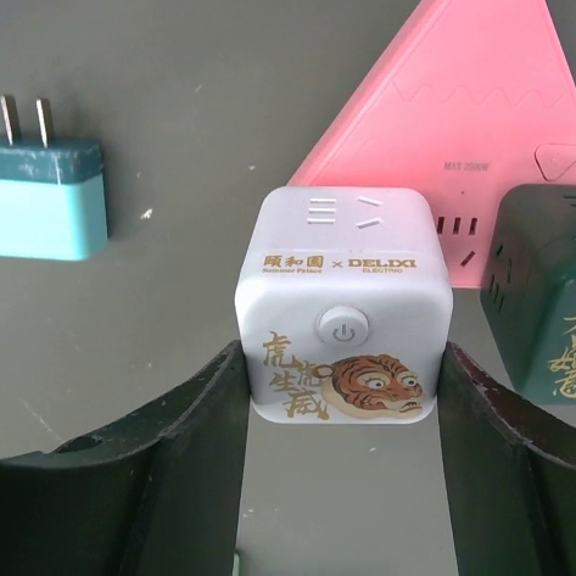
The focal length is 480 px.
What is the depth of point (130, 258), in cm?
21.7
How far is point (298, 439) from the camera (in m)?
0.263
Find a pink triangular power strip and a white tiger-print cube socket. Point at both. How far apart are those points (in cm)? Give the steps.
Pink triangular power strip: at (458, 126), depth ≈ 15.7 cm
White tiger-print cube socket: at (342, 303), depth ≈ 12.0 cm
Offset in the image plane ≈ 6.8 cm
Depth offset = 15.7 - 12.0 = 3.7 cm
Distance = sqrt(offset in the image plane^2 + depth offset^2) = sqrt(6.8^2 + 3.7^2) = 7.7 cm
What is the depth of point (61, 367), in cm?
23.8
